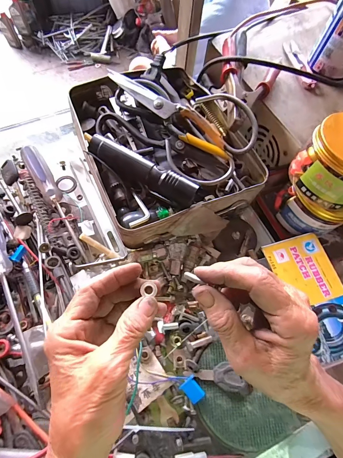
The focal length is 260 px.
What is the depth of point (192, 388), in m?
0.26
